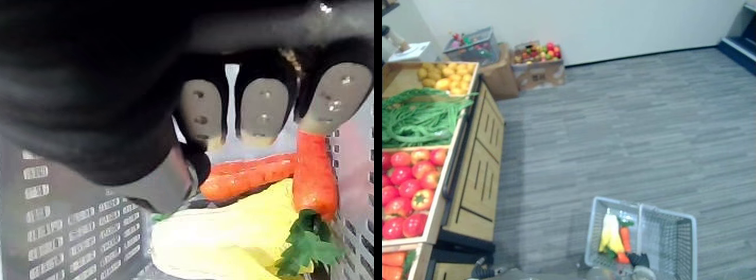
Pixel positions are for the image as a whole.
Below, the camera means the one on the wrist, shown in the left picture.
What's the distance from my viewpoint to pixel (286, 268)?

Approx. 12 inches.

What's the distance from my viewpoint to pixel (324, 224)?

Approx. 12 inches.

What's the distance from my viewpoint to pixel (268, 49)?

Approx. 3 inches.

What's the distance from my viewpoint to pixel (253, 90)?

Approx. 3 inches.

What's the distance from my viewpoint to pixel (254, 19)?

Approx. 3 inches.

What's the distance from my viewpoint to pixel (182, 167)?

Approx. 4 inches.

